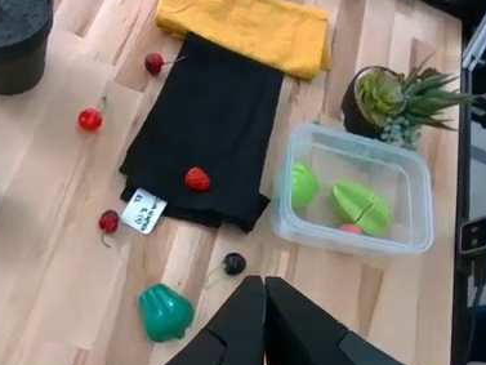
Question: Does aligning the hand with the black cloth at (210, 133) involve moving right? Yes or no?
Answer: No

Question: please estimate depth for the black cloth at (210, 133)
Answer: Close to 0.504 meters.

